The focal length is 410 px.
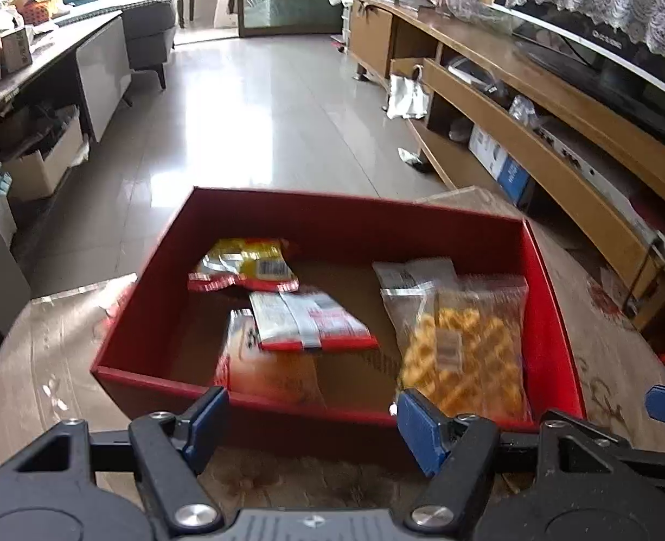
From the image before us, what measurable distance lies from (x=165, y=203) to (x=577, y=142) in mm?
832

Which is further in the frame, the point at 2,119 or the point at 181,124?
the point at 181,124

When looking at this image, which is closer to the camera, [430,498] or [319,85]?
[430,498]

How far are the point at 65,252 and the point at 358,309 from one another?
72.3cm

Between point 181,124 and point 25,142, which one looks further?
point 181,124

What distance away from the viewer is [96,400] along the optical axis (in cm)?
24.0

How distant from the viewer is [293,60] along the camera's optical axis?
1759 mm

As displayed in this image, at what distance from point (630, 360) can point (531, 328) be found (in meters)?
0.136

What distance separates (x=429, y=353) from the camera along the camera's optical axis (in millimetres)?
228

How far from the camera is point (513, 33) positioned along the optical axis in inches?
36.85

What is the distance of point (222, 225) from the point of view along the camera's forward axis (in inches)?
12.72

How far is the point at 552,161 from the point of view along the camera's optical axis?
0.496m

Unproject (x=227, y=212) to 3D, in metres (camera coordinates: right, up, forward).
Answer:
(-0.085, 0.047, 0.317)

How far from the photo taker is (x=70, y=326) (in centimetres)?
28.0

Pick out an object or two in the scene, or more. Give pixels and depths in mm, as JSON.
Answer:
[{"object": "yellow-red pack", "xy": [248, 270], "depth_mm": 275}, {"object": "orange pack", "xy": [272, 376], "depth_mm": 221}, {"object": "red box", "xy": [288, 207], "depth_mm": 313}, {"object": "wooden TV cabinet", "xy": [554, 142], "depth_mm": 523}, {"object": "white-red pack", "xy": [310, 319], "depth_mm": 219}]

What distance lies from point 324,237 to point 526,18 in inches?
31.28

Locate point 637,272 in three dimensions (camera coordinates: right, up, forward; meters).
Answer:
(0.351, 0.006, 0.368)

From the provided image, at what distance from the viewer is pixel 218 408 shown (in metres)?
0.116
